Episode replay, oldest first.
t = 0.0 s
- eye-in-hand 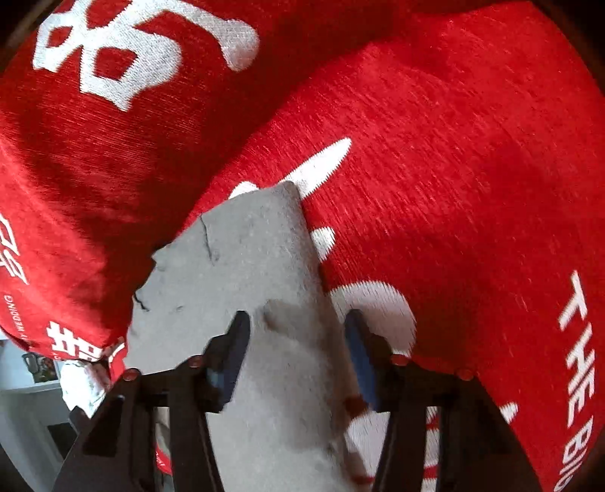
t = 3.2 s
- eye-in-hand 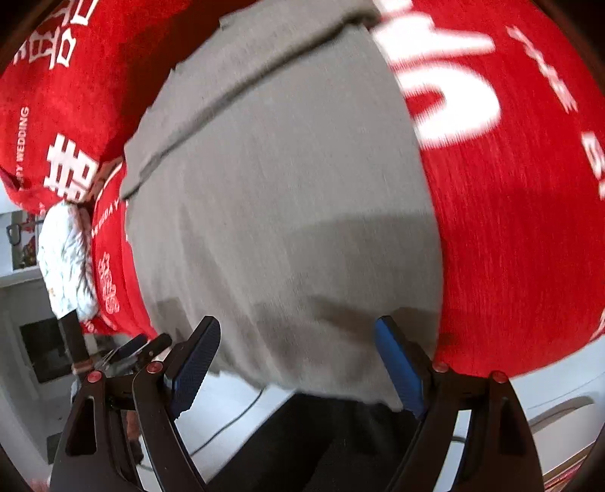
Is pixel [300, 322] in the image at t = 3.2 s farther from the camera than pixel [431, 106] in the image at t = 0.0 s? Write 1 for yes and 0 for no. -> 1
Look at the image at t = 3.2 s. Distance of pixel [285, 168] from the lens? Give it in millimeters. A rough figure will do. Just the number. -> 151
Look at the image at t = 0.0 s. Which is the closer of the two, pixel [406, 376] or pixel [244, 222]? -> pixel [406, 376]
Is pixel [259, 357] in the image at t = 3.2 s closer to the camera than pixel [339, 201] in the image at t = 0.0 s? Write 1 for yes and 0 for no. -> 0
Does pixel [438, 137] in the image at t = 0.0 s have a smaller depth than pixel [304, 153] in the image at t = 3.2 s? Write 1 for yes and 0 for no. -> 1
